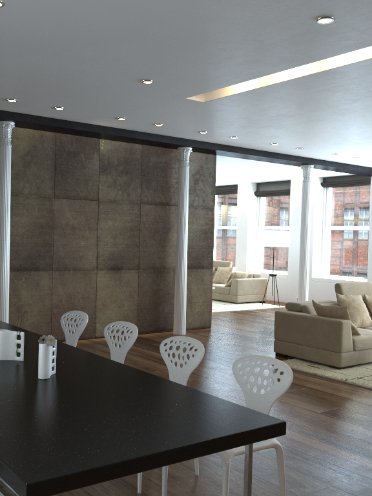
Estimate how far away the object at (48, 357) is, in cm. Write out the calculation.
Edge pixels: (47, 335), (47, 379)
Real size ≈ 23.5 cm
Size in pixels = 379 - 335 = 44 px
Focal length ≈ 570 px
Depth = focal length * real size / size in pixels = 570 * 23.5 / 44 = 304.4 cm
